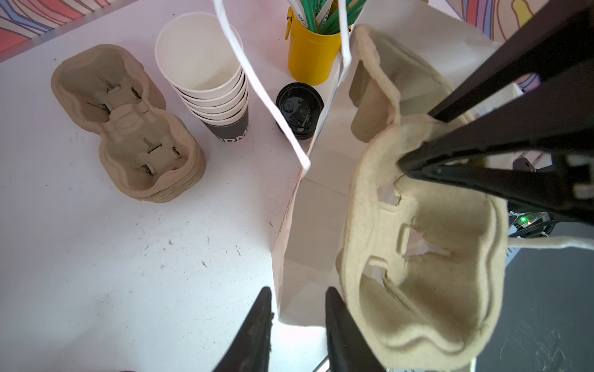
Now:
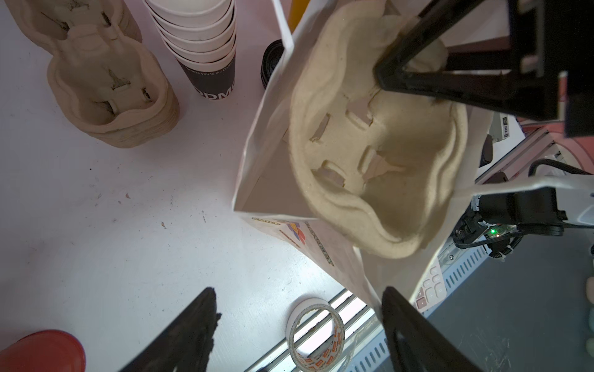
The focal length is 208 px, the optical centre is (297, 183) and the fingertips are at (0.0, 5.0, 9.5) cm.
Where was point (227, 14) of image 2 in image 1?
[240, 81]
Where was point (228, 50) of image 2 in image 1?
[242, 105]
